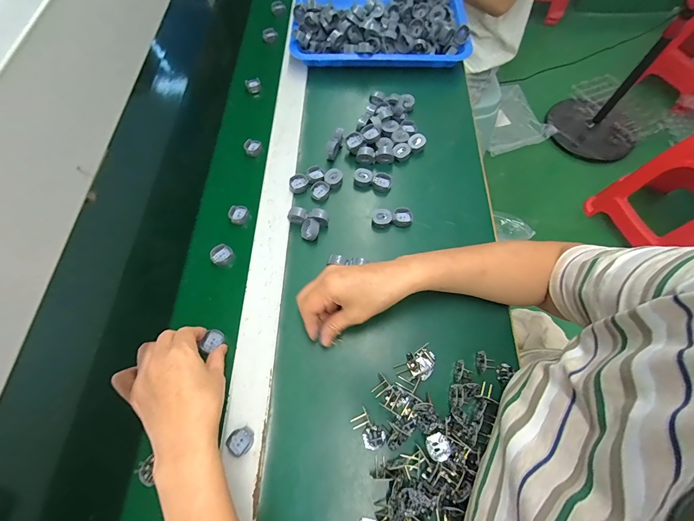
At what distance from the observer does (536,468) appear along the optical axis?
0.25m

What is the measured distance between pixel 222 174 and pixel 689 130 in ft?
6.39

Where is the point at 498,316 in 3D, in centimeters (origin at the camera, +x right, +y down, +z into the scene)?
(19.2, 7.0, 39.1)

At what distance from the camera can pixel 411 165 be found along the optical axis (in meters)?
0.49

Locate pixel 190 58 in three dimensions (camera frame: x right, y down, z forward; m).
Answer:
(-0.682, -0.881, 1.347)

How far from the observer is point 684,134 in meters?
1.36

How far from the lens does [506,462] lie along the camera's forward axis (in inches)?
10.41

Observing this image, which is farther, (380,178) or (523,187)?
(523,187)

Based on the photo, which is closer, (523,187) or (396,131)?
(396,131)

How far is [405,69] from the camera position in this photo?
0.55 metres

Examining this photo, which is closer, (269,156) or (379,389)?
(379,389)

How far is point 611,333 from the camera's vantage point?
265 millimetres

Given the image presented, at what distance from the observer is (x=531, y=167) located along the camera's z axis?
1389 millimetres

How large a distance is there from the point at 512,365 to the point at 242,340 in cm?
32.8

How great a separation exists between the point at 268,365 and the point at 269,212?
0.22 metres

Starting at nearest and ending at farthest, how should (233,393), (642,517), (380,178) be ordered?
(642,517), (233,393), (380,178)

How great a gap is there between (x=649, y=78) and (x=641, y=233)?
0.88 meters

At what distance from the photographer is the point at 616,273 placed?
28.5cm

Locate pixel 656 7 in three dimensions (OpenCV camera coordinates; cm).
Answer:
(168.7, -137.9, 168.3)

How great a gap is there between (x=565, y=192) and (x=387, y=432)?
5.105ft

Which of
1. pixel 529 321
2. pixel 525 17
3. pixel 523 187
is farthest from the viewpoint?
pixel 523 187

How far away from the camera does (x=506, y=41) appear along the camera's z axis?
76.4cm

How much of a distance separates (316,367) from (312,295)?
95 mm
